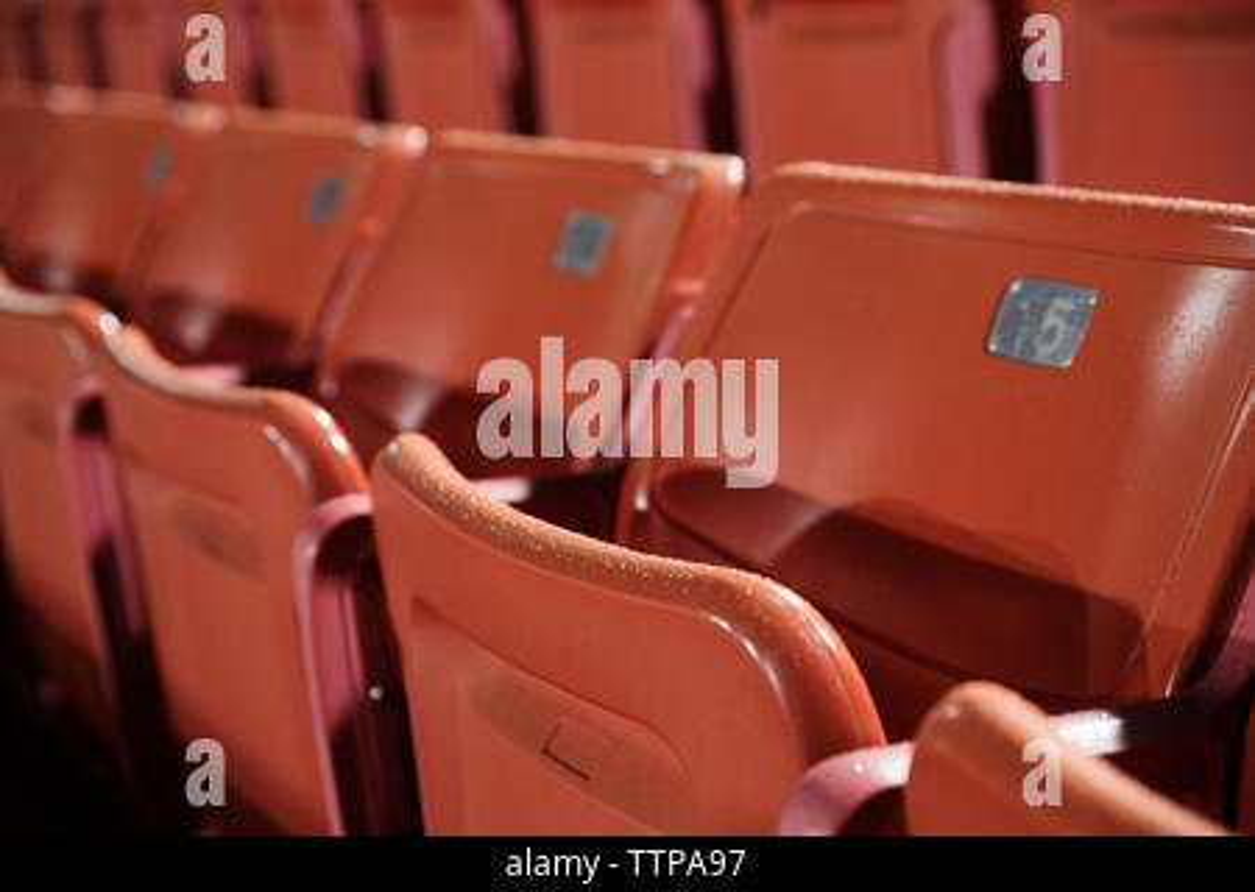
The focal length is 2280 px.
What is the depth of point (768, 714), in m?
0.991
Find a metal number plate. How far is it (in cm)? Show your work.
Location: (1041, 321)
Edges: (985, 347), (1097, 299)
Size in pixels = √((1097 − 985)² + (347 − 299)²) = 122 px
Real size ≈ 6.7 cm
Distance = focal length × real size ÷ size in pixels = 2280 × 6.7 ÷ 122 = 125.2 cm
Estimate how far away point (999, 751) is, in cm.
91.3
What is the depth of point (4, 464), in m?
1.842
